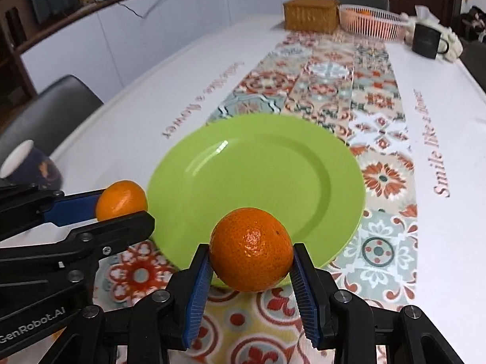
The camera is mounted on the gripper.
far object the black mug at (426, 38) vs the larger orange at (250, 245):
The black mug
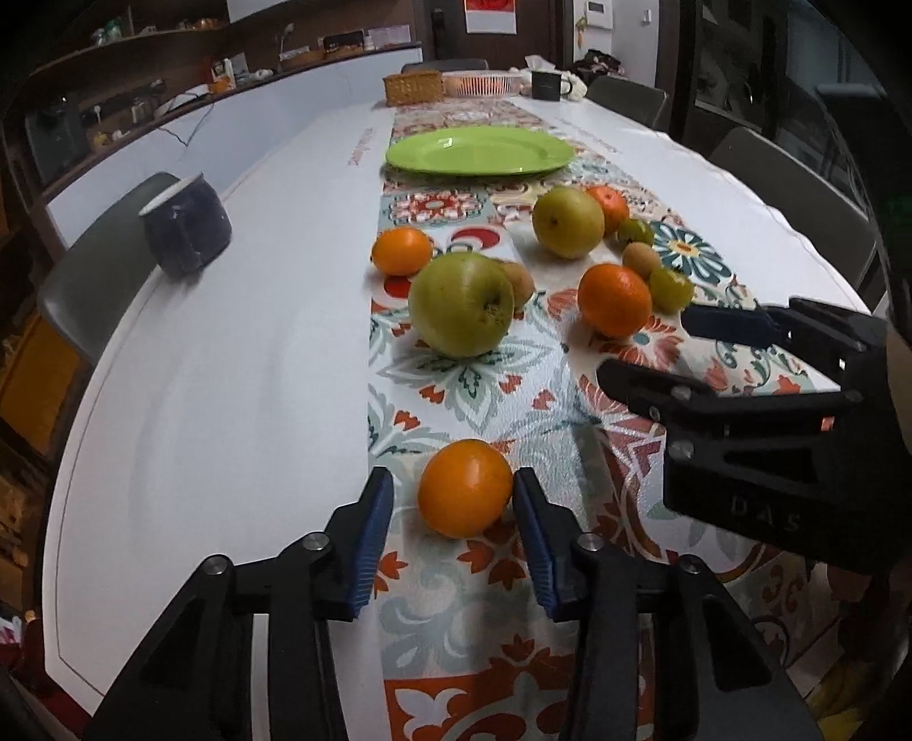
far object the green apple at (460, 299) vs the dark blue mug at (188, 227):
The dark blue mug
